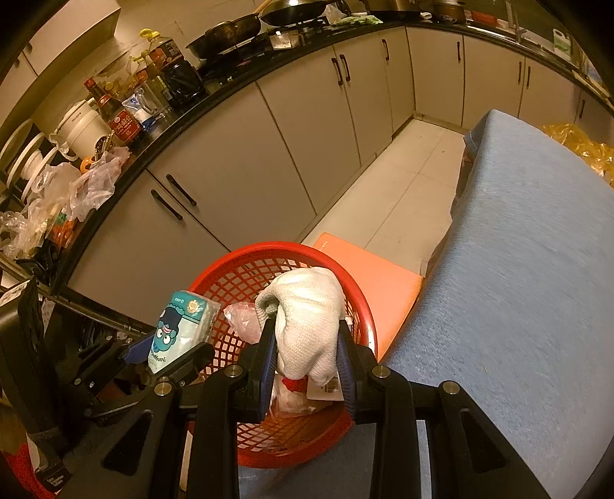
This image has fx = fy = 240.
Input: Of the bunched white knitted glove at pixel 307,318 and the flat orange board at pixel 376,280, which sits deeper in the scene?
(1) the flat orange board (2) the bunched white knitted glove
Output: (1) the flat orange board
Input: Given 50 centimeters, is the spot at 320,106 nearer the camera than that?
(1) Yes (2) No
Output: (2) No
Input: Depth ordering question: the spot at 221,86 in front of the spot at 309,120 relative to the camera?
(1) No (2) Yes
Output: (2) Yes
Input: Estimate depth: the spot at 178,234.
(1) 38 centimeters (2) 24 centimeters (3) 98 centimeters (4) 61 centimeters
Output: (4) 61 centimeters
Input: From this vantage point, how far off is the spot at 340,423?
(1) 13 centimeters (2) 49 centimeters (3) 26 centimeters
Output: (1) 13 centimeters
Input: 6.9 centimeters — is the spot at 490,281 closer than that to the camera?
(1) Yes (2) No
Output: (2) No
